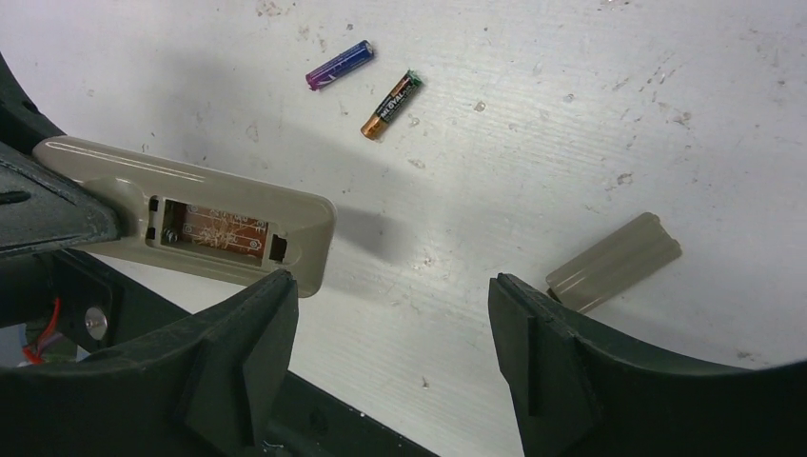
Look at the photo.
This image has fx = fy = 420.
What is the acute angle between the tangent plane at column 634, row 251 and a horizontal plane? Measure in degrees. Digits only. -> 10
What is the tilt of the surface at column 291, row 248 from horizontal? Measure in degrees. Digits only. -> 31
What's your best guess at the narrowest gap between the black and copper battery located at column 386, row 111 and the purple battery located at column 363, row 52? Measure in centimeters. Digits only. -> 2.5
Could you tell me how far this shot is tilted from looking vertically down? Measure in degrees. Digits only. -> 24
